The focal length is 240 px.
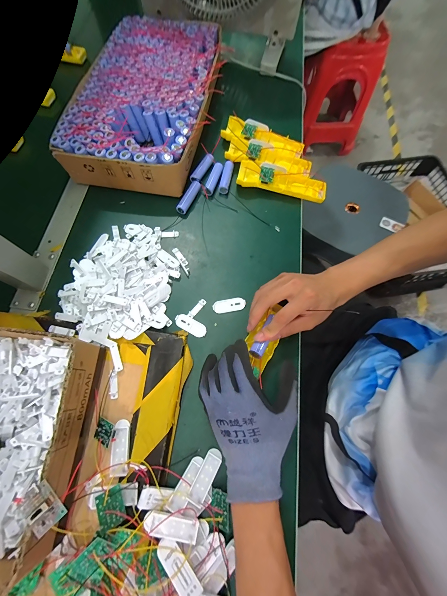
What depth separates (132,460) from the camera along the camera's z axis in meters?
0.286

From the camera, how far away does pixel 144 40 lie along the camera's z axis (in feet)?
1.637

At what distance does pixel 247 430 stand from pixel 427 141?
7.443 feet

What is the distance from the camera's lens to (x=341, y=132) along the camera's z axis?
1.419 metres

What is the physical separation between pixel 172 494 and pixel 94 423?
12.5 centimetres

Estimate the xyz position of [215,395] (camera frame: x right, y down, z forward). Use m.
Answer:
(-0.010, 0.112, 0.281)

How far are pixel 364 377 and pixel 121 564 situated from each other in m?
0.400

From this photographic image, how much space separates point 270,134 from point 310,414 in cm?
55.3

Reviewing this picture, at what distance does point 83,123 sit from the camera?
409 millimetres

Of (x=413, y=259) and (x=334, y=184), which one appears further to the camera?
(x=334, y=184)

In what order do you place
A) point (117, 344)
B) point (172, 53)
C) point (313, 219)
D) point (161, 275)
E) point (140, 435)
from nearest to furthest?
point (140, 435) → point (117, 344) → point (161, 275) → point (172, 53) → point (313, 219)

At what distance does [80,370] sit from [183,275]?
0.635 ft

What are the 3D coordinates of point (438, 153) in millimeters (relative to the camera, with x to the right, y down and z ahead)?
(1416, -955, 1607)

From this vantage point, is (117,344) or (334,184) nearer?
(117,344)

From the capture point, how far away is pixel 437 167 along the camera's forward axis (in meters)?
1.168

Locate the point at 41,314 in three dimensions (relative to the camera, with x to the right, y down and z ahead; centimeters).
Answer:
(-26.9, 2.4, 36.1)

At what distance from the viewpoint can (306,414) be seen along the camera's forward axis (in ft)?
1.533

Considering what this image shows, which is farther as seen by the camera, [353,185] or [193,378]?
[353,185]

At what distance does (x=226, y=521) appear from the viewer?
270 millimetres

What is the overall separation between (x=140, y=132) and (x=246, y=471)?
0.577 meters

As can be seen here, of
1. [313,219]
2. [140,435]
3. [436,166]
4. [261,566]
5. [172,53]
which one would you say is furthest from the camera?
[436,166]

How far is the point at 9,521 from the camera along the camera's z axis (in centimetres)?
23.5

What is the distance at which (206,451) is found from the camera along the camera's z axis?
310mm
